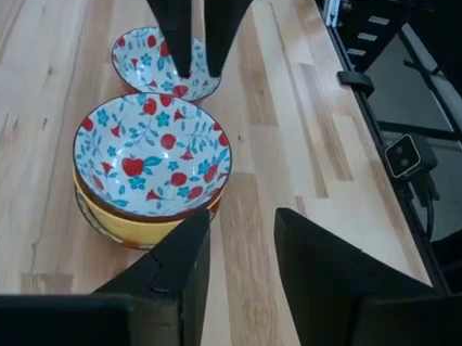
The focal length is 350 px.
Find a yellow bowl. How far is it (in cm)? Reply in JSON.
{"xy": [138, 232], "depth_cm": 24.3}
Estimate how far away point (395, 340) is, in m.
0.050
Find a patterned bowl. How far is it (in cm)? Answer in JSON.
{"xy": [152, 150], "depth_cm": 32.0}
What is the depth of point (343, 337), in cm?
6.5
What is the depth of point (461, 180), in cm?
180.5
